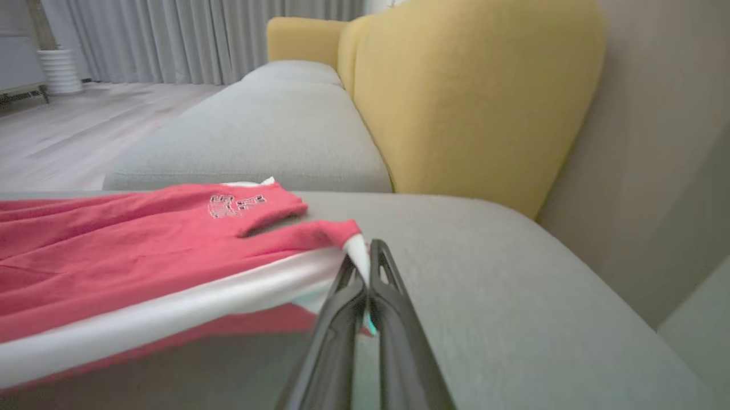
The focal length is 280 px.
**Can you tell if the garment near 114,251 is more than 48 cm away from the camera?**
no

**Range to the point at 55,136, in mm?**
1551 mm

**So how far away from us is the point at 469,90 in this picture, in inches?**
17.5 in

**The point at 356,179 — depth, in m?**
0.565 m

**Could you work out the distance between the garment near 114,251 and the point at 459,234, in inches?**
13.3 in

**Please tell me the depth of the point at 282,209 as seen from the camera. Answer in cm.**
30.9 cm

